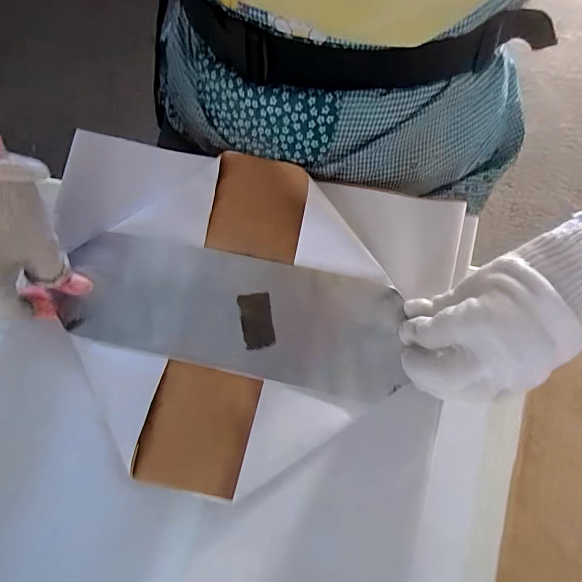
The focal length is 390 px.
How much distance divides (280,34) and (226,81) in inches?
2.38

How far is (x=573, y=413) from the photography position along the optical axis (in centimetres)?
30.2

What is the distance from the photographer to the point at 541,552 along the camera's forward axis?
0.930 feet

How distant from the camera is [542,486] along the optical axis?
0.293m

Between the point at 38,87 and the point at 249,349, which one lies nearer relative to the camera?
the point at 249,349

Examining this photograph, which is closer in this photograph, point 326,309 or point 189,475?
point 189,475

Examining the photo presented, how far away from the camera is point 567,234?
0.241m

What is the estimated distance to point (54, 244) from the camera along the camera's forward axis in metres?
0.305

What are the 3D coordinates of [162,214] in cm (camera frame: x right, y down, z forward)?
(-11.3, -6.7, 34.5)

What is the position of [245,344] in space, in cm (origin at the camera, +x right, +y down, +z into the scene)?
(-3.7, 4.3, 31.4)

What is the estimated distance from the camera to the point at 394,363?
1.018 feet

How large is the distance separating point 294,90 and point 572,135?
1035mm

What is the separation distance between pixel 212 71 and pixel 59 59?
0.833 ft

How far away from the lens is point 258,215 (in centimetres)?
33.3

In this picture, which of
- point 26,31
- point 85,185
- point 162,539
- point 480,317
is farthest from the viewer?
point 26,31

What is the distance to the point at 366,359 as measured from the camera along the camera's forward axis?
1.031 feet

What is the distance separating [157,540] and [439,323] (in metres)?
0.252

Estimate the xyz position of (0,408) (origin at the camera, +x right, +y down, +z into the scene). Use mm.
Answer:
(-236, 96, 318)

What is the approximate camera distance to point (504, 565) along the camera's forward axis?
284 mm

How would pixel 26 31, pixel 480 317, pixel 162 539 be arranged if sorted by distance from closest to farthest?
pixel 480 317 < pixel 162 539 < pixel 26 31

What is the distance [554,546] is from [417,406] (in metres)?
0.135

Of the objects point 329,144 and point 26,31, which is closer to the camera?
point 329,144

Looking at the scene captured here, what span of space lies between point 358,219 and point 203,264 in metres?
0.137
